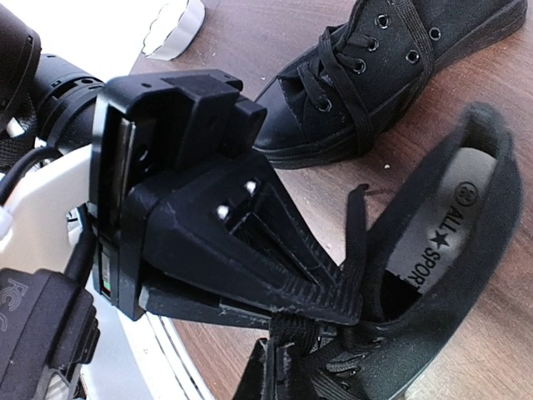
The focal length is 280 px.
To grab the printed insole from the side while staying clear of the shoe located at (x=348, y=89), approach from its left or right side, camera's view?
right

In a horizontally flipped copy of this image, which side of the shoe would the printed insole be on, right or left?
left

Reading the photo as a north-up map, which of the printed insole or the shoe would you reach first when walking in from its northern edge?
the shoe

